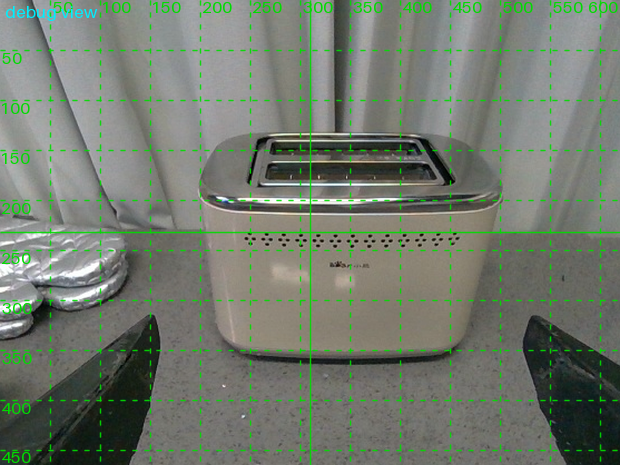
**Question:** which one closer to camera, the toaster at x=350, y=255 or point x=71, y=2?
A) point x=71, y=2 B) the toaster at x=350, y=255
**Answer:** B

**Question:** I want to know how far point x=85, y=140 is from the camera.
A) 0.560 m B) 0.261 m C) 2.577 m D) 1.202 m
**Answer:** A

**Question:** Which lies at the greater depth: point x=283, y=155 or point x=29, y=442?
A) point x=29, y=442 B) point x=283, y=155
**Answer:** B

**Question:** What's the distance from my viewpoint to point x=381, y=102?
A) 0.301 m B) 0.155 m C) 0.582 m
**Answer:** C

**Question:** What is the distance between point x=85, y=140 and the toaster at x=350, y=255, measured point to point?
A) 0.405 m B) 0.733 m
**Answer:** A

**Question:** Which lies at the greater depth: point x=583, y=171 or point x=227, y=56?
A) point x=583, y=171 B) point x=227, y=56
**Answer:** A

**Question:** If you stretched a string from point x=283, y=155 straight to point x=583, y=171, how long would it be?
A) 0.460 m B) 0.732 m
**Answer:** A

